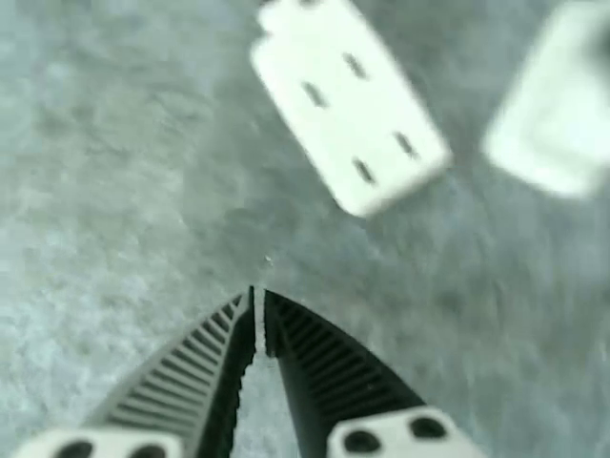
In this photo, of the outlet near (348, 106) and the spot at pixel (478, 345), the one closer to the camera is the outlet near (348, 106).
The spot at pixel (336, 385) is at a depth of 3.5 in.
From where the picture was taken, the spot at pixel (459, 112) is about 4.7 in away.
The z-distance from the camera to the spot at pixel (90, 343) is 5.5 in.
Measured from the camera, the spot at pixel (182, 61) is 4.9 in away.
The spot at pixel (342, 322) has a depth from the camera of 5.2 in.
